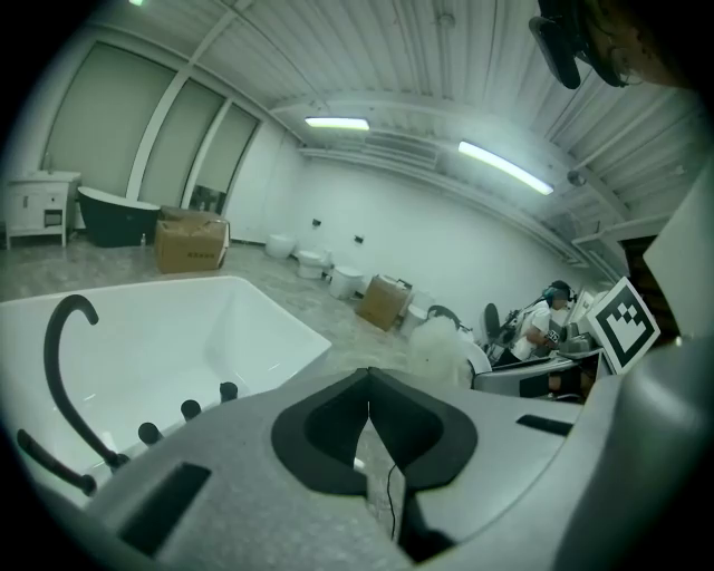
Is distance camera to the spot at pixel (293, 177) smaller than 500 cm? yep
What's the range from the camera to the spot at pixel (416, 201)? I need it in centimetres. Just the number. 296.1
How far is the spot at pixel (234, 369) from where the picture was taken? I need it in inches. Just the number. 30.2
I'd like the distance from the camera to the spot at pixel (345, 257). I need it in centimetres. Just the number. 350.6
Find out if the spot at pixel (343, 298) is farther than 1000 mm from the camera yep
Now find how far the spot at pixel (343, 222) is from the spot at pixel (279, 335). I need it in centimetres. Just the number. 314.6
